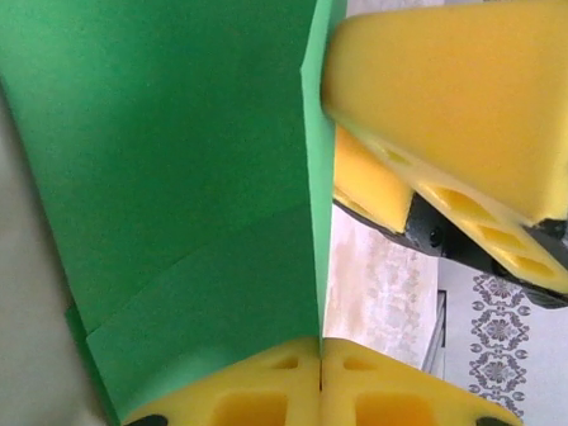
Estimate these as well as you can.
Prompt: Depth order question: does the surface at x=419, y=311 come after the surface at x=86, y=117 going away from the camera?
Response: yep

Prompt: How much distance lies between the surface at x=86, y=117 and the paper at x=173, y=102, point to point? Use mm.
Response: 13 millimeters

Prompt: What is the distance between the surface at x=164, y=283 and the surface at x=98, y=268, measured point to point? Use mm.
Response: 11 millimeters

